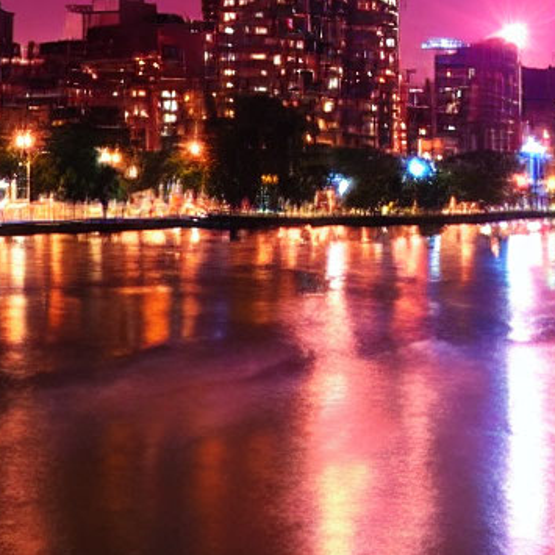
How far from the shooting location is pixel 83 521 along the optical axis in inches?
352

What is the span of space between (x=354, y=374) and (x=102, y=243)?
37836mm

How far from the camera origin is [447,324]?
22.7 metres

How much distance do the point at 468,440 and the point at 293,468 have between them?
2.15m

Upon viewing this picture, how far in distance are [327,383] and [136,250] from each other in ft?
107

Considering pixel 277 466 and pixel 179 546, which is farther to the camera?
pixel 277 466

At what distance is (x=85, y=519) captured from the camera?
29.5 ft

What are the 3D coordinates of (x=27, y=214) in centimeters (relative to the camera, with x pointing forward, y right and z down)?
(7527, -1525, -379)

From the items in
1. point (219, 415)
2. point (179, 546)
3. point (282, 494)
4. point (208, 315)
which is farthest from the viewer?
point (208, 315)

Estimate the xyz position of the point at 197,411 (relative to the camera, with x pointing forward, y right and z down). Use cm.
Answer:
(1346, -86, 144)

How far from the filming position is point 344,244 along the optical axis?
56.1 m

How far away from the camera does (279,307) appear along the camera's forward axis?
84.0 feet

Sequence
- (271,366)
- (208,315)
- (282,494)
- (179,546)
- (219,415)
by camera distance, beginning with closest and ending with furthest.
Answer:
(179,546) < (282,494) < (219,415) < (271,366) < (208,315)

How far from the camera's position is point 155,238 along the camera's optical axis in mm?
59111

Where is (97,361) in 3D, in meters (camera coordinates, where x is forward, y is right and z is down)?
(17.17, -2.48, 1.17)

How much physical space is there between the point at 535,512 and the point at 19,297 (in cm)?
1894

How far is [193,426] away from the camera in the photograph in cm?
1268

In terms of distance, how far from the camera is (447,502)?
979 centimetres

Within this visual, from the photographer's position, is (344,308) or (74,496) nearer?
(74,496)

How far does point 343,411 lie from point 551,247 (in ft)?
143

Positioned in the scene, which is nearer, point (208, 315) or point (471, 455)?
point (471, 455)

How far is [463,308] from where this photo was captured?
1020 inches

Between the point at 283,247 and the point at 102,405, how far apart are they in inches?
1518
